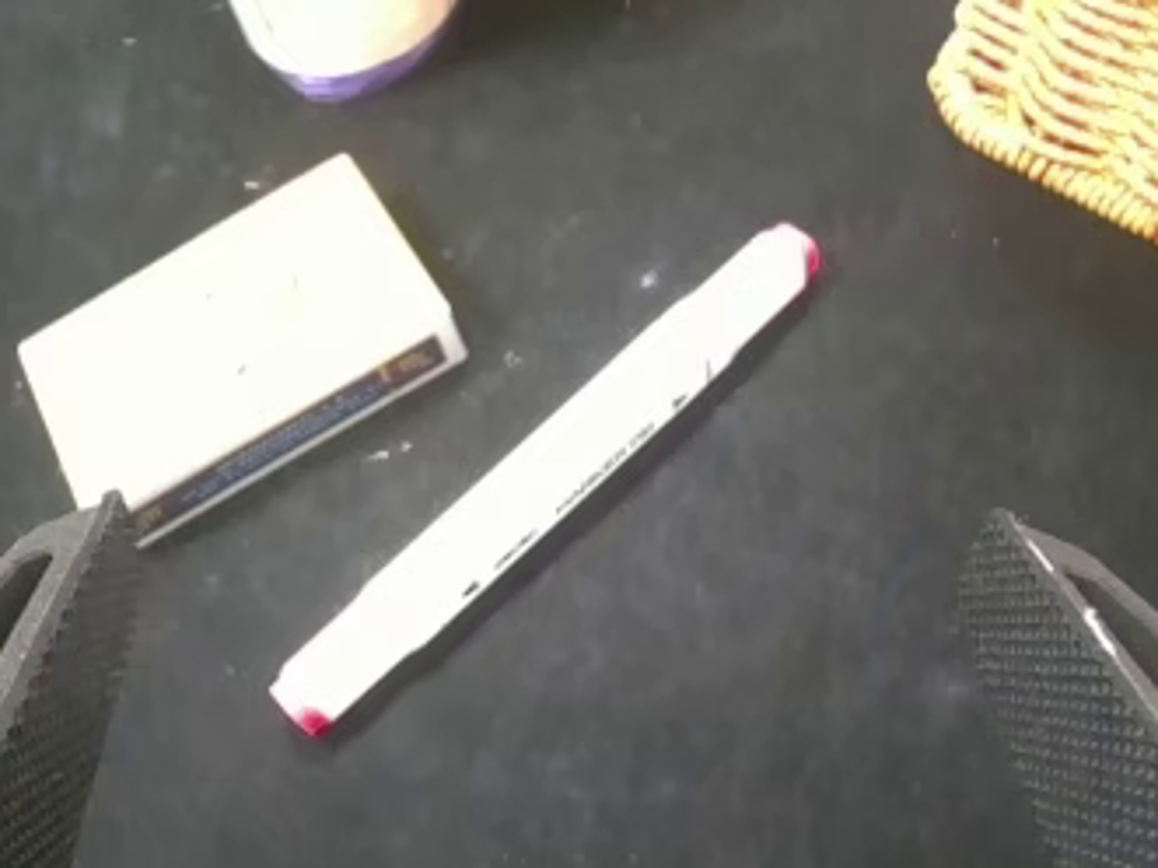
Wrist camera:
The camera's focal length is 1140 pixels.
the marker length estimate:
5.9 in
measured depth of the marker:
9.3 in
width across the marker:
0.7 in
